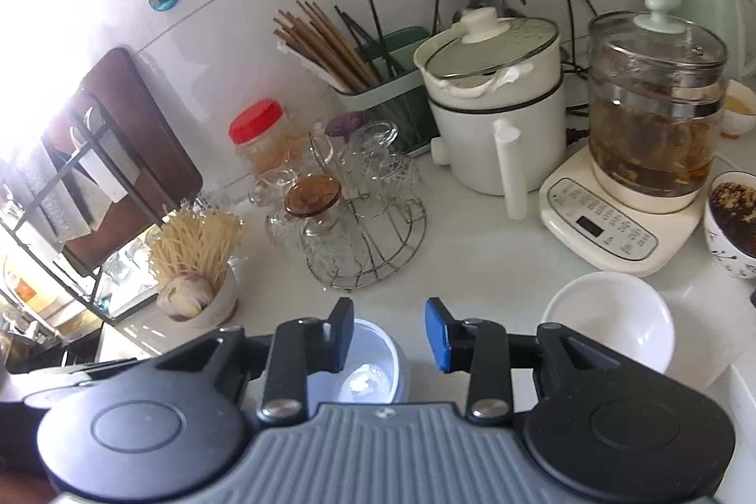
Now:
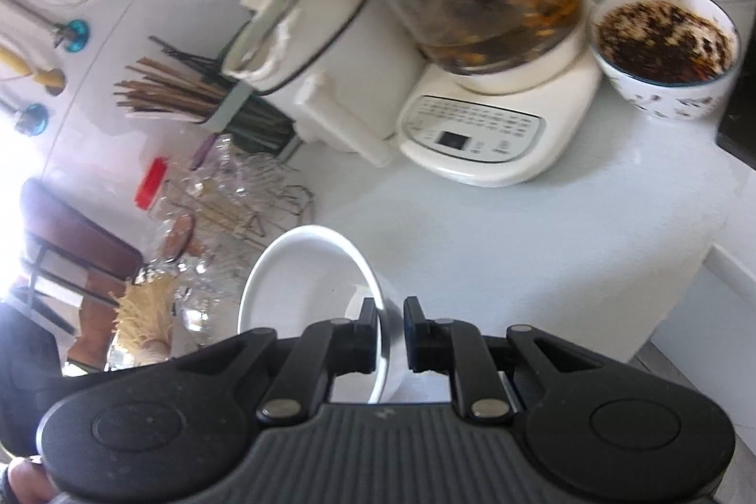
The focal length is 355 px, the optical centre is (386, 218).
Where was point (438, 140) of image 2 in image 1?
[578, 221]
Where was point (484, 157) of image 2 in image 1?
[612, 249]
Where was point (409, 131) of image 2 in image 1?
[552, 202]
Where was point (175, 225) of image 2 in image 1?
[302, 180]
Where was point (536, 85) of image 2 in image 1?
[658, 213]
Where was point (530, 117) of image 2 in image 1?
[650, 235]
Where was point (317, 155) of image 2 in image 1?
[436, 176]
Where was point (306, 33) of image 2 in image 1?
[520, 84]
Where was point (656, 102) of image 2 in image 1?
[732, 260]
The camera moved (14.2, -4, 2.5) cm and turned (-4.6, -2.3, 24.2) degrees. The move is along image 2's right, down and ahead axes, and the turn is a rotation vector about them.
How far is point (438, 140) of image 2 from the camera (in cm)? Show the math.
In image 1: (578, 221)
Lens distortion: too large to triangulate
Depth ≈ 29.0 cm
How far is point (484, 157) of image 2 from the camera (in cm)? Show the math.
In image 1: (612, 249)
Lens distortion: too large to triangulate
Depth ≈ 25.2 cm
